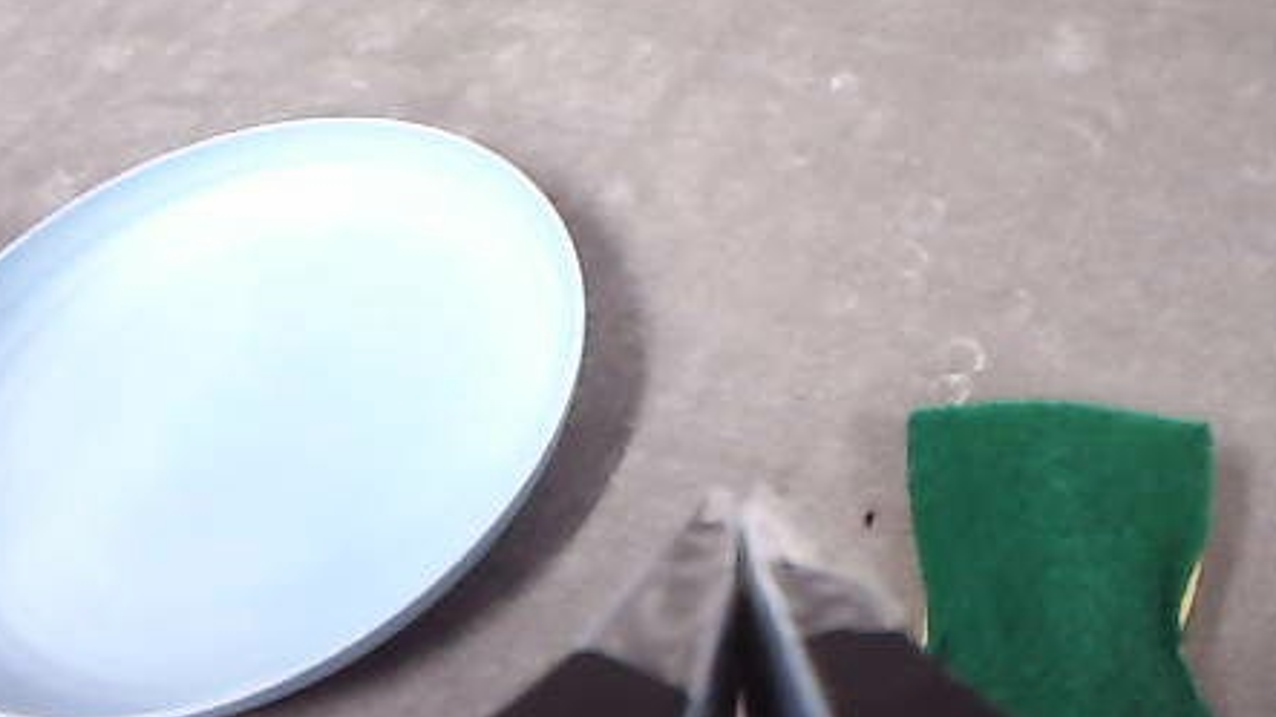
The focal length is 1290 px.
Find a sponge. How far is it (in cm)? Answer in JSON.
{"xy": [1055, 513], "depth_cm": 28.0}
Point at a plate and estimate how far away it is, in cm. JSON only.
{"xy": [249, 398], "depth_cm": 36.1}
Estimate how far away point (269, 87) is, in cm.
46.2
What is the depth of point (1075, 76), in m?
0.41
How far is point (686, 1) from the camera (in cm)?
46.2
